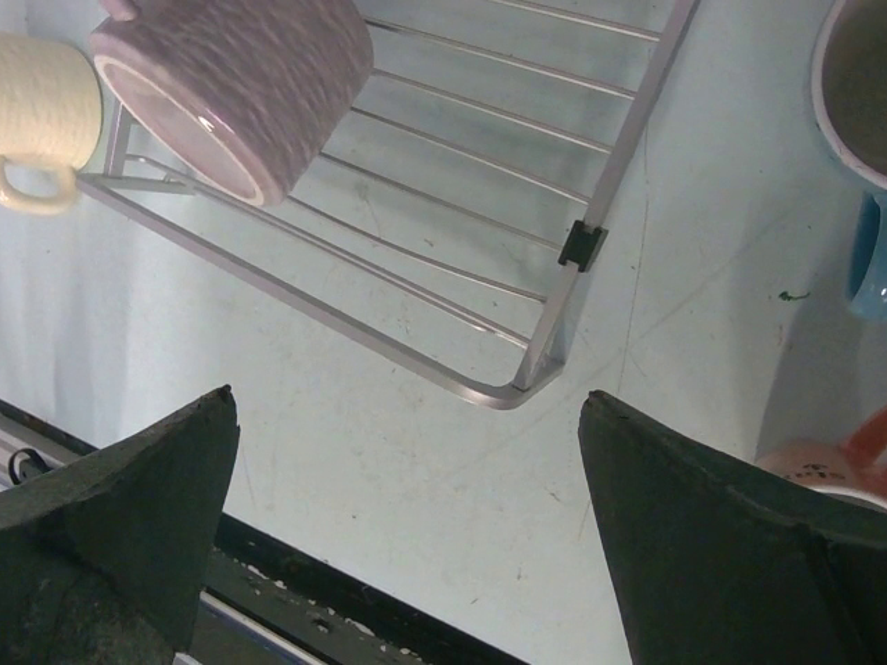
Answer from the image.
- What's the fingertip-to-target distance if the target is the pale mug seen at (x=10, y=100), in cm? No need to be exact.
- Approximately 42 cm.
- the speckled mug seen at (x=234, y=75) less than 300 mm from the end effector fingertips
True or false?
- True.
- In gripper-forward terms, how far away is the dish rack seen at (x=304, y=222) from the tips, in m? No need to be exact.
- 0.23 m forward.
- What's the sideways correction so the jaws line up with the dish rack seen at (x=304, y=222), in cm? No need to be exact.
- For the dish rack seen at (x=304, y=222): 7 cm to the left.
